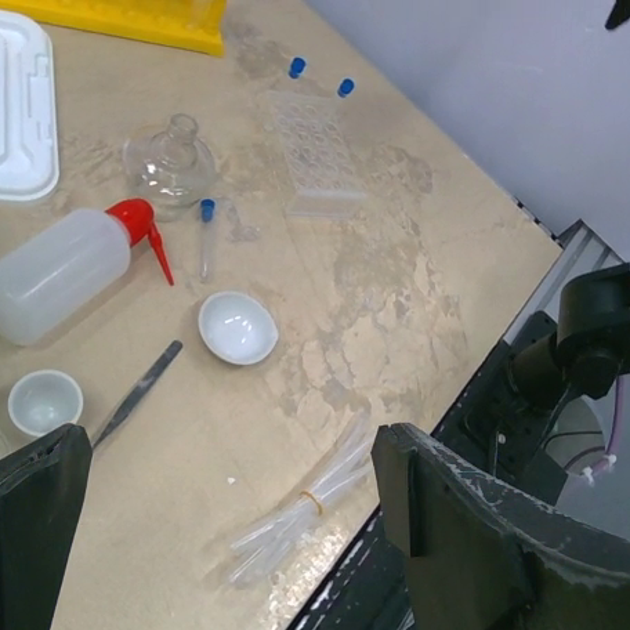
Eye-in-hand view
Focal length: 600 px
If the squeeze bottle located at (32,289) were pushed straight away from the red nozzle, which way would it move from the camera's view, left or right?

Left

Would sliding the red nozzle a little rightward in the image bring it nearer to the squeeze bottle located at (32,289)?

No

